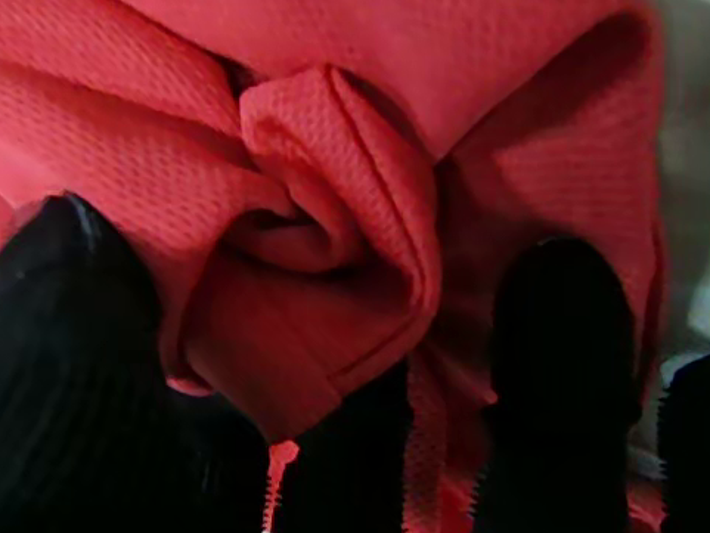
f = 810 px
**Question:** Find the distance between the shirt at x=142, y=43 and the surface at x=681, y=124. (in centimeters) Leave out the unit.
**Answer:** 7.0

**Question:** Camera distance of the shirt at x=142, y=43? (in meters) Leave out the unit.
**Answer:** 0.111

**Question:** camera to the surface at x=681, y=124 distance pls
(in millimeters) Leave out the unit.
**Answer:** 97

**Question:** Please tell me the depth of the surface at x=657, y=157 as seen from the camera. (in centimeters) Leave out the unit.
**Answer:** 10.2

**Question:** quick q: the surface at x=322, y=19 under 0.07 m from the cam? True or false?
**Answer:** false

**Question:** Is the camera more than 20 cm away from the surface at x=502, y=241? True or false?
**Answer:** false

